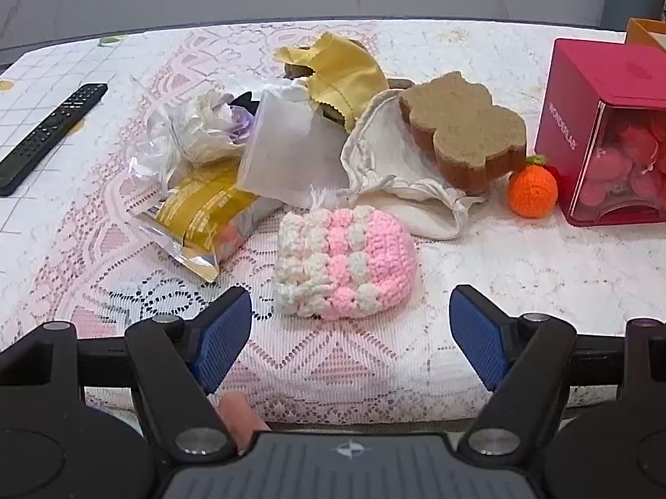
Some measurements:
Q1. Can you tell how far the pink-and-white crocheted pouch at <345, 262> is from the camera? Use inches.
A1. 12.4in

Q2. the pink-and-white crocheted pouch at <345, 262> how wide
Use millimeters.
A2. 91mm

